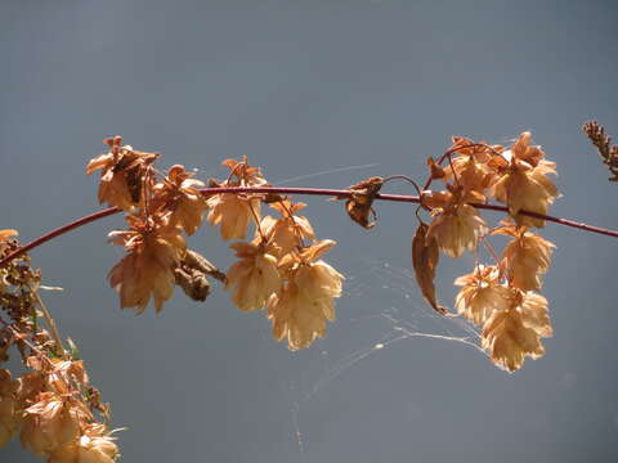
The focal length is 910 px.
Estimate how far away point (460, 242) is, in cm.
30.2
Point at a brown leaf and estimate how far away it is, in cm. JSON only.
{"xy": [426, 265], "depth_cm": 30.6}
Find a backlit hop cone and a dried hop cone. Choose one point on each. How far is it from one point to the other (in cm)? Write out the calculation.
Backlit hop cone: pixel (147, 265), depth ≈ 29.7 cm
Dried hop cone: pixel (305, 299), depth ≈ 32.5 cm
Offset across the image ≈ 5.3 cm
Depth offset = 32.5 - 29.7 = 2.8 cm
Total distance = sqrt(offset across the image^2 + depth offset^2) = sqrt(5.3^2 + 2.8^2) = 6.0 cm
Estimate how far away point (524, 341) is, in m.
0.361
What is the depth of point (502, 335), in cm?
36.3
